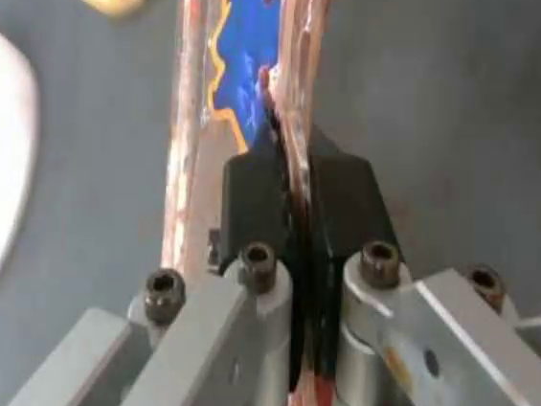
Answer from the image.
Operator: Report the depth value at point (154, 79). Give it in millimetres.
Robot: 290 mm
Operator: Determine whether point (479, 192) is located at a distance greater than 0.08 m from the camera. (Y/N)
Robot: Y
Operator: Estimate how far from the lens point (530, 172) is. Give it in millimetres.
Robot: 175 mm
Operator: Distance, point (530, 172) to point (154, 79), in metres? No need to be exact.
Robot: 0.21 m
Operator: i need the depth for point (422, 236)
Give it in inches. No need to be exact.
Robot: 8 in
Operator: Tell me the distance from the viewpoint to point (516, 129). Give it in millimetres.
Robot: 180 mm
